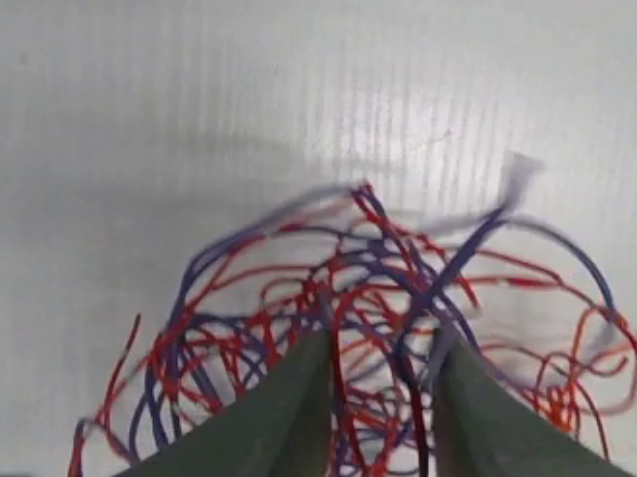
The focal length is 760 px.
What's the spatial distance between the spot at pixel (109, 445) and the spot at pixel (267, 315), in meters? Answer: 0.062 meters
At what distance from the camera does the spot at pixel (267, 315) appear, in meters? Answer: 0.231 meters
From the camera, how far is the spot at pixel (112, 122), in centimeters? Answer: 21.7 centimeters
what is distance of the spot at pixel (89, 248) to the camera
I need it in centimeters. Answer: 22.2 centimeters
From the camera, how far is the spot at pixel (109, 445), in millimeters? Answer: 233 millimeters
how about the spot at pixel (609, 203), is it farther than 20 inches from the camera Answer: no
